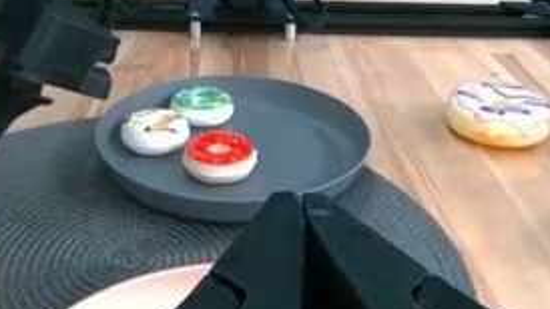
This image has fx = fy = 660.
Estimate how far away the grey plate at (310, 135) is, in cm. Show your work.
Real size ≈ 18.7 cm
Edges: (99, 149), (368, 149)
Apparent size = 368 - 99 = 269 px
Distance = focal length × real size / apparent size = 660 × 18.7 / 269 = 45.9 cm
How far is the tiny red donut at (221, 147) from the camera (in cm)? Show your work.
Real size ≈ 4.5 cm
Edges: (187, 148), (253, 148)
Apparent size = 253 - 187 = 66 px
Distance = focal length × real size / apparent size = 660 × 4.5 / 66 = 45.0 cm
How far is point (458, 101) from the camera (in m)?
0.523
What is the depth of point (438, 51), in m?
0.715
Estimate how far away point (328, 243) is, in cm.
8.4
